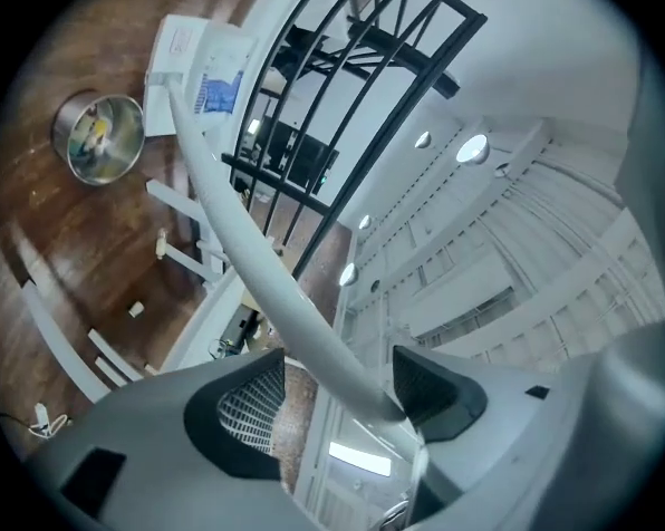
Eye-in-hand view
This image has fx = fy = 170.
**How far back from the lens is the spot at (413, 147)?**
about 441 centimeters

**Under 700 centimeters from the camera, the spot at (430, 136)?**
yes

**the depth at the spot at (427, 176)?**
about 448 centimeters

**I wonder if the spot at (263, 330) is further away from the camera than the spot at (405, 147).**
no

